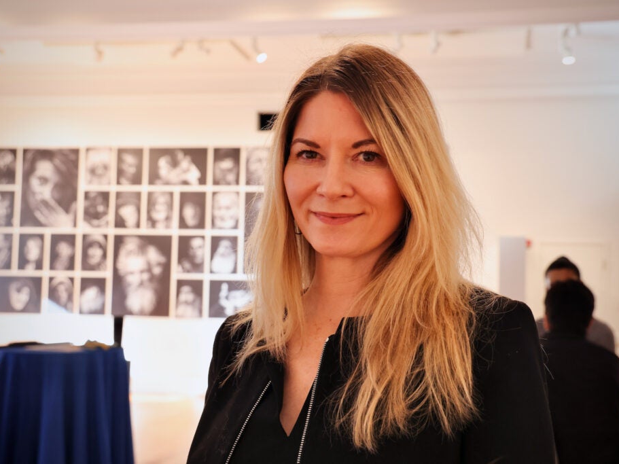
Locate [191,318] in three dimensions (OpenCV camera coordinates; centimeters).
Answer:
(-165, 122, 939)

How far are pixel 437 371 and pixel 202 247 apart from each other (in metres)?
8.09

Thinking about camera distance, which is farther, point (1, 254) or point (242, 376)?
point (1, 254)

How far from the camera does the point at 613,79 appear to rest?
866 cm

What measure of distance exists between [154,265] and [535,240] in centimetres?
522

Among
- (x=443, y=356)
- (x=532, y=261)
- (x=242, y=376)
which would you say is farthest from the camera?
(x=532, y=261)

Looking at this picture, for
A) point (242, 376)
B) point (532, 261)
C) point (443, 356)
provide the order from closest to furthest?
point (443, 356)
point (242, 376)
point (532, 261)

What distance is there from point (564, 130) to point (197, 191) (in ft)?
16.5

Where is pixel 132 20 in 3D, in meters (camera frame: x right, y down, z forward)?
(-1.64, -1.95, 6.20)

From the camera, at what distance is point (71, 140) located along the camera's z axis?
981cm

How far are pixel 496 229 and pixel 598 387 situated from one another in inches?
201

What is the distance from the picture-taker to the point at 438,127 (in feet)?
5.80

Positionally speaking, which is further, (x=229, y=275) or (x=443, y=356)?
(x=229, y=275)

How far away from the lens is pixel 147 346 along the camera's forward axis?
9.46 meters

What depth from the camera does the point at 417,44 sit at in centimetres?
862

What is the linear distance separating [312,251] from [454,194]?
54 centimetres

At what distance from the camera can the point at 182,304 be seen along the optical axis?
9409mm

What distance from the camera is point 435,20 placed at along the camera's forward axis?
6018 millimetres

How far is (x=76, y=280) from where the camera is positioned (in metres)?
9.76

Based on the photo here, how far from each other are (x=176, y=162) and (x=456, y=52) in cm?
412

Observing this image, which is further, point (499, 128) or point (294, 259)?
point (499, 128)

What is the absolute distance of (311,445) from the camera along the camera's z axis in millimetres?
1594

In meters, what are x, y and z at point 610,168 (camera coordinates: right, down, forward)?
(3.90, -0.82, 8.69)
